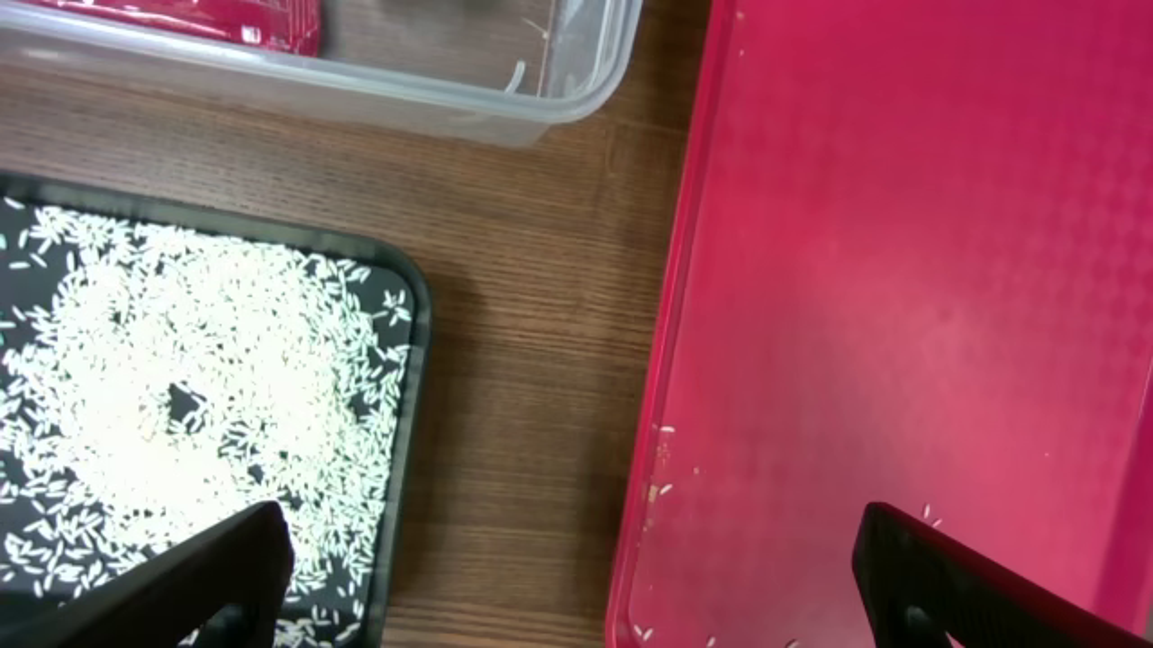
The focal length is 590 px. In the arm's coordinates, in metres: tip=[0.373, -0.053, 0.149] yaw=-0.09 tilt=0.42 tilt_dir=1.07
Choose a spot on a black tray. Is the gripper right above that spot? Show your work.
Black tray: at (29, 189)
Going straight down, the gripper lands at: (509, 377)
Gap right in the picture ~ -0.174 m
Gap up in the picture ~ 0.073 m
Picture right, in the arm's axes = (cos(yaw), sin(yaw)) = (cos(-0.09), sin(-0.09)) = (0.996, -0.090)
Picture up, in the arm's axes = (-sin(yaw), cos(yaw)) = (0.090, 0.996)
Move = gap right * picture right + gap up * picture up = -0.174 * (0.996, -0.090) + 0.073 * (0.090, 0.996) = (-0.167, 0.088) m
Goal = tip + move = (0.373, -0.053) + (-0.167, 0.088) = (0.206, 0.035) m
Length of the move = sqrt((-0.167)**2 + 0.088**2) = 0.189 m
Lined up (within 0.02 m)? 0.189 >= 0.02, so no
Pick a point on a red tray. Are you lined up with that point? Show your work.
Red tray: at (903, 350)
Going straight down, the gripper lands at: (509, 377)
Gap right in the picture ~ 0.192 m
Gap up in the picture ~ 0.010 m
Picture right, in the arm's axes = (cos(yaw), sin(yaw)) = (cos(-0.09), sin(-0.09)) = (0.996, -0.090)
Picture up, in the arm's axes = (-sin(yaw), cos(yaw)) = (0.090, 0.996)
Move = gap right * picture right + gap up * picture up = 0.192 * (0.996, -0.090) + 0.010 * (0.090, 0.996) = (0.192, -0.007) m
Goal = tip + move = (0.373, -0.053) + (0.192, -0.007) = (0.565, -0.060) m
Length of the move = sqrt(0.192**2 + (-0.007)**2) = 0.192 m
Lined up (within 0.02 m)? 0.192 >= 0.02, so no
